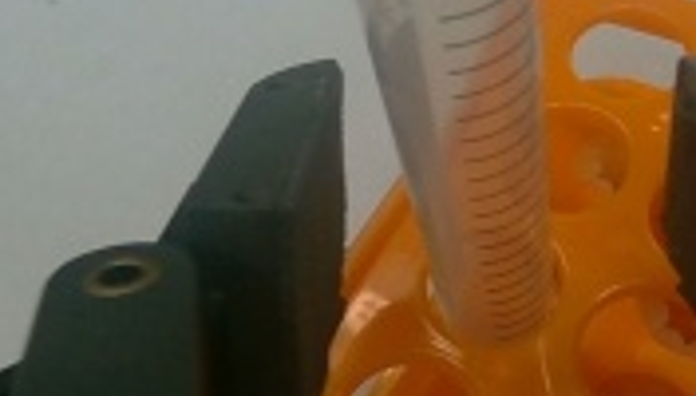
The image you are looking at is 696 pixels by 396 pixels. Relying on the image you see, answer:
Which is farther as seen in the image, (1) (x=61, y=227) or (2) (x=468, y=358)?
(1) (x=61, y=227)

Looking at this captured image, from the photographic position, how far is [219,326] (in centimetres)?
7.5

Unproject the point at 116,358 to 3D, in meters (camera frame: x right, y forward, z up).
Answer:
(-0.016, 0.065, -0.011)

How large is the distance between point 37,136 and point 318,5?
0.075 m

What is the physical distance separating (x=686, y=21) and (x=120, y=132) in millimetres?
134

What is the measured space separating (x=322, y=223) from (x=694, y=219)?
0.039 meters

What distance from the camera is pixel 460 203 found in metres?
0.091

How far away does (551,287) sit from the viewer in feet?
0.362

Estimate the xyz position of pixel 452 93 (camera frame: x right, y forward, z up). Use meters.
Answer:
(0.010, 0.078, 0.010)

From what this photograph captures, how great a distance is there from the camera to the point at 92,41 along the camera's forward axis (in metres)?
0.231

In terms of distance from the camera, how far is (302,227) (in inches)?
3.04

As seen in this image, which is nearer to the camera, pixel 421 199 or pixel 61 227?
pixel 421 199

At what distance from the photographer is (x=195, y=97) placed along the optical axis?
0.697 ft

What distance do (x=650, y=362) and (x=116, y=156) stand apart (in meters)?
0.139

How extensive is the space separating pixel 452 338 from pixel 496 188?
0.098 ft

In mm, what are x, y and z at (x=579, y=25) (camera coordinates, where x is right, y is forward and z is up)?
(38, 136, 28)

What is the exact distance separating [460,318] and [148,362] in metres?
0.053

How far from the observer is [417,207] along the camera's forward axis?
0.303 feet

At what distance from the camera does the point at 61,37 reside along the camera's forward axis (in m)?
0.234

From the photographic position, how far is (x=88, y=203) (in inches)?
7.92
